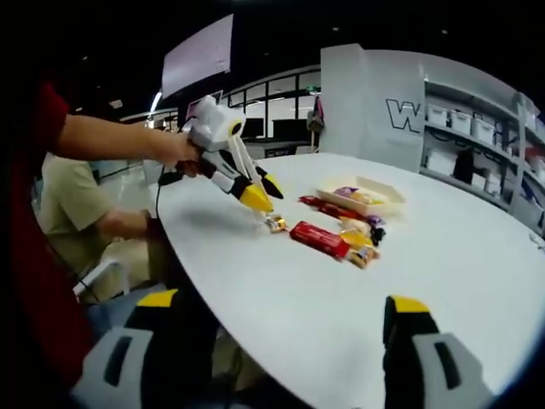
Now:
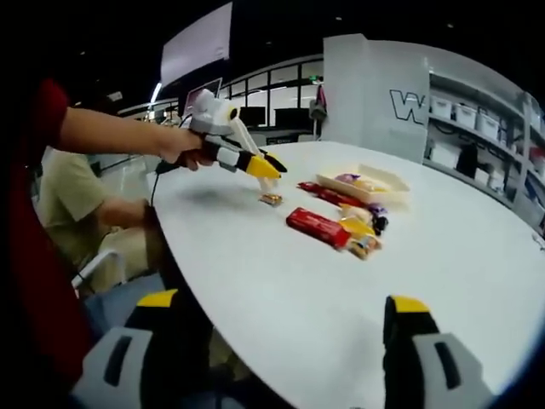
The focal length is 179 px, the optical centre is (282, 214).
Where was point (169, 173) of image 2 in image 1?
[172, 185]
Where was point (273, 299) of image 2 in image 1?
[282, 306]
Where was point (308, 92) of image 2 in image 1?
[306, 103]
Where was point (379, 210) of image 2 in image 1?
[376, 222]
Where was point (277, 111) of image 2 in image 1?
[275, 122]
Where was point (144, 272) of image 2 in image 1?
[147, 282]
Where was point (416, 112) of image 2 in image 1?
[412, 121]
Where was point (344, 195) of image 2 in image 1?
[343, 208]
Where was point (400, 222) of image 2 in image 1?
[397, 232]
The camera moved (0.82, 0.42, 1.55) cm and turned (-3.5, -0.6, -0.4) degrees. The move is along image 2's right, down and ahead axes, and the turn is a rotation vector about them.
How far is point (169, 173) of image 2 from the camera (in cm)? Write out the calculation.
Match in image 1: (172, 185)
Lens distortion: too large to triangulate
Depth by eye ~ 48.2 cm
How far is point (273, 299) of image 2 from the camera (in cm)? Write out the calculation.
Match in image 1: (282, 306)
Lens distortion: too large to triangulate
Depth by eye ~ 13.6 cm
